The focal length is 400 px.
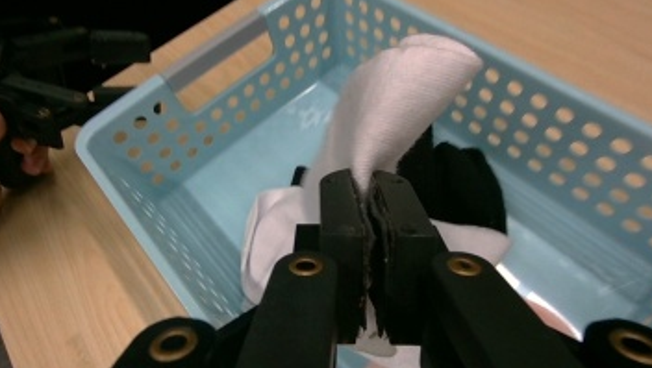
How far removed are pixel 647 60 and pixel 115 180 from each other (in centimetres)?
39.2

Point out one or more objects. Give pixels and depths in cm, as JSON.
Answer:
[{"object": "white sock", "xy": [391, 102], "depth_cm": 10.3}, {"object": "blue basket", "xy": [573, 154], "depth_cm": 22.4}]

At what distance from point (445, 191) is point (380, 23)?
12.4 cm

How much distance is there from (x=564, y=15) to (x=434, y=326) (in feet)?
1.233

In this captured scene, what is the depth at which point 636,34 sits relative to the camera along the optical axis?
32.6 cm

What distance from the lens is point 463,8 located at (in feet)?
1.212

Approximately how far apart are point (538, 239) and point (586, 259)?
0.090ft

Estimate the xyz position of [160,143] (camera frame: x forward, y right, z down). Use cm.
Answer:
(26.9, -11.1, -2.7)

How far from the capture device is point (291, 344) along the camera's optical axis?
5.4 cm

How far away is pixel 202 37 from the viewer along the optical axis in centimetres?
39.8

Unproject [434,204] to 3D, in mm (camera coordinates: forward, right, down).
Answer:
(243, 65, 12)

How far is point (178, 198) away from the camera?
0.296 meters

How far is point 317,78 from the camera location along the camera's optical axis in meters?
0.336

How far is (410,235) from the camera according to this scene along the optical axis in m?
0.076

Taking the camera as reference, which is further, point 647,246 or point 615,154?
point 647,246

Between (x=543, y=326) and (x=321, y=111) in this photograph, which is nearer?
(x=543, y=326)

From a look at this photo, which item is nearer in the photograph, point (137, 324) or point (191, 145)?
point (137, 324)

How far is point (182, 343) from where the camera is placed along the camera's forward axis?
0.060m
